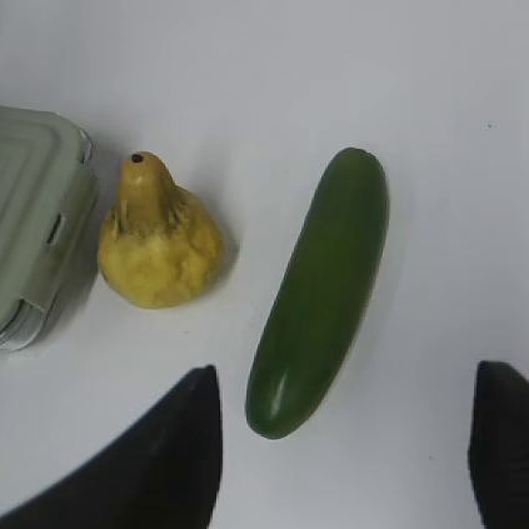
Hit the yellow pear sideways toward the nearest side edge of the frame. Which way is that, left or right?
Left
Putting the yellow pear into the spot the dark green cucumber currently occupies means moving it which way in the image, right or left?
Right
